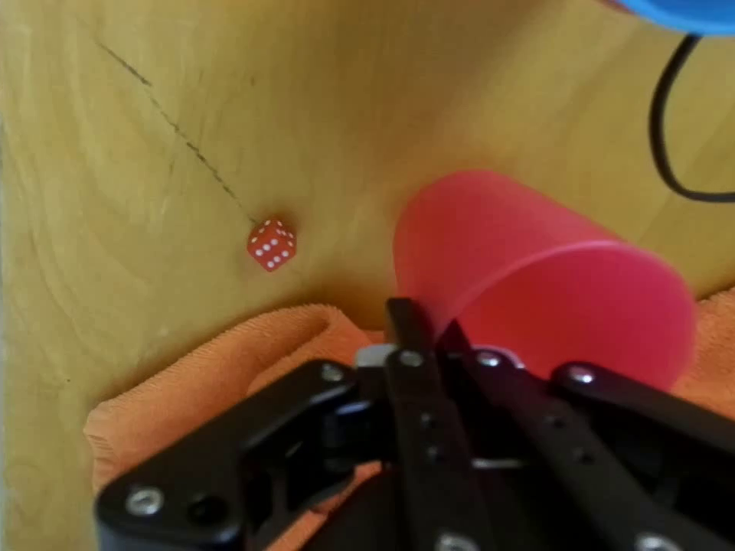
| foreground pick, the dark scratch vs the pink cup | The pink cup |
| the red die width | 2.0 cm |
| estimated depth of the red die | 22.9 cm |
